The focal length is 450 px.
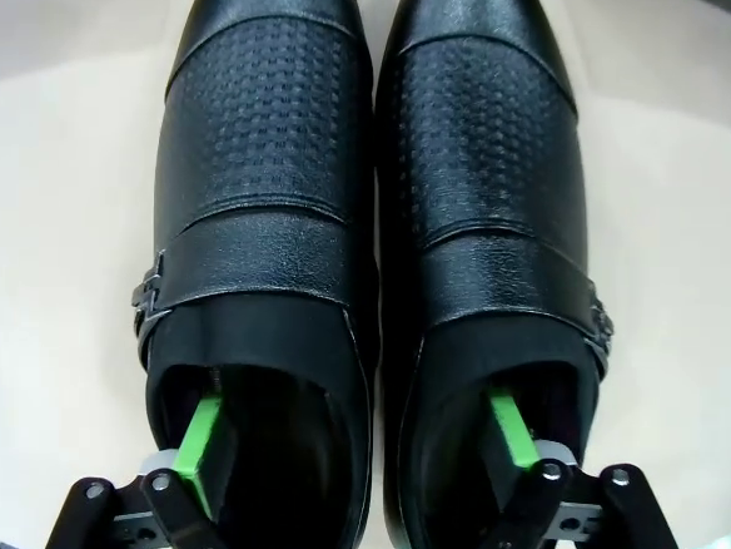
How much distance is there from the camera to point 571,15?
0.622 feet

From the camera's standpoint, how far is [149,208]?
20.0 cm

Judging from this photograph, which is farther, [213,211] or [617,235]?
[617,235]

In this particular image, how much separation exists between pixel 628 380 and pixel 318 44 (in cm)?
23.1

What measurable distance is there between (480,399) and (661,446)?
0.21 meters

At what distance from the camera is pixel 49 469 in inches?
8.82

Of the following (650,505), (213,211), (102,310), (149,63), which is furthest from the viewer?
(102,310)

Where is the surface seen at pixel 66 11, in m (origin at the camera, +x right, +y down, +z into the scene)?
(-0.161, -0.143, 0.178)

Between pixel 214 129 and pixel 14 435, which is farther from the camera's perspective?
pixel 14 435

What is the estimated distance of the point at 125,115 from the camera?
19.1 cm

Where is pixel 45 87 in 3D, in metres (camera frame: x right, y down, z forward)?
(-0.171, -0.100, 0.185)

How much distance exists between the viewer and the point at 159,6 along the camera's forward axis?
18.2cm

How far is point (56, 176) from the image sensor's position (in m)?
0.19

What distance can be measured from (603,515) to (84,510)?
0.12m

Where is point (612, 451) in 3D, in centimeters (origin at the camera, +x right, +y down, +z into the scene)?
(14.9, 10.6, 23.0)

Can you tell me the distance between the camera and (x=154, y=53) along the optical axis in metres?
0.19

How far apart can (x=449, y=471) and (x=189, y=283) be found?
0.296 ft

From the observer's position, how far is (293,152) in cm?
12.9

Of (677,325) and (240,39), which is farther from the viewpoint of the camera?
(677,325)

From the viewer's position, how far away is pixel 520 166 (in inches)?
5.36

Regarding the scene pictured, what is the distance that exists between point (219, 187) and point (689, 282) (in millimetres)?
247

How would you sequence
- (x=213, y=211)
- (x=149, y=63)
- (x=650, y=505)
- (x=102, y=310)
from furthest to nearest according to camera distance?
1. (x=102, y=310)
2. (x=149, y=63)
3. (x=213, y=211)
4. (x=650, y=505)

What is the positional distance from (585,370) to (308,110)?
0.369ft
